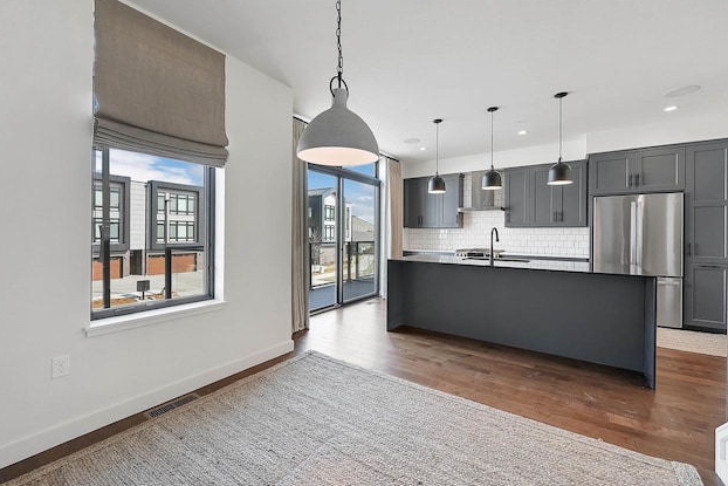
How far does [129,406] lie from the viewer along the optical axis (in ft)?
7.75

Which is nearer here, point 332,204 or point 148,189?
point 148,189

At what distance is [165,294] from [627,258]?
576 cm

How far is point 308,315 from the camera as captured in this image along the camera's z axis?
14.8 feet

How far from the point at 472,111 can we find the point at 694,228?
130 inches

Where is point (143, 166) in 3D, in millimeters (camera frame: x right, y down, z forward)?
(-1685, -581, 2605)

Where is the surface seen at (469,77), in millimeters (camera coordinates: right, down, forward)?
(1037, -1618, 3365)

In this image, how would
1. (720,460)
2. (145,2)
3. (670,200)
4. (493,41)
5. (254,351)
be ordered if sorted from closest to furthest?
(720,460)
(145,2)
(493,41)
(254,351)
(670,200)

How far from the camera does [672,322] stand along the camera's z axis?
463 cm

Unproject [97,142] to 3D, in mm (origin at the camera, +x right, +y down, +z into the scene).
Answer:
(-1700, -643, 2175)

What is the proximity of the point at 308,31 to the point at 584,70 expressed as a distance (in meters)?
2.54

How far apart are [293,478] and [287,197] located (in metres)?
2.46

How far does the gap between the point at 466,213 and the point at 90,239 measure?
5960 mm

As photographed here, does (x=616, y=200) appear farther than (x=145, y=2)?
Yes

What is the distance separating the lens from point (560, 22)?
2.49 meters

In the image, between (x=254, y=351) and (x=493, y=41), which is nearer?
(x=493, y=41)

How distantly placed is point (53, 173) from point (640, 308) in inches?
178

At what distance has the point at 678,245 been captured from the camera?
455cm

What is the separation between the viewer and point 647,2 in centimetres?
226

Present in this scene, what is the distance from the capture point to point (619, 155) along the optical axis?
4959mm

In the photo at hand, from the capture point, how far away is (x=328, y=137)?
181 cm

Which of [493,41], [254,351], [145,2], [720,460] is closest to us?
[720,460]

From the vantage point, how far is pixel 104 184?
7.80ft
